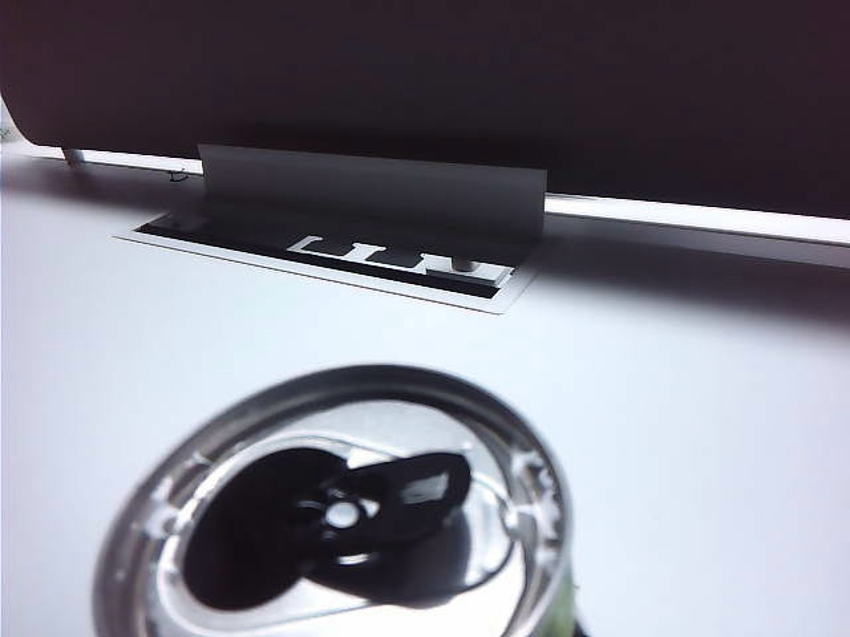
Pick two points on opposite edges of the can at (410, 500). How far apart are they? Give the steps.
Actual span: about 19.0 cm
Opposite edges: (129, 500), (567, 500)
Apparent span = 567 - 129 = 438 px
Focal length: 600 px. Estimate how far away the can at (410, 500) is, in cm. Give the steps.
Distance = focal length * actual span / apparent span = 600 * 19.0 / 438 = 26.0 cm
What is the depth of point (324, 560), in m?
0.243
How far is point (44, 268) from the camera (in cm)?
51.4
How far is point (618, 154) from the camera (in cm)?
41.3
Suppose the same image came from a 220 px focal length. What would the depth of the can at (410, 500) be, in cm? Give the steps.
Distance = focal length * actual span / apparent span = 220 * 19.0 / 438 = 9.5 cm
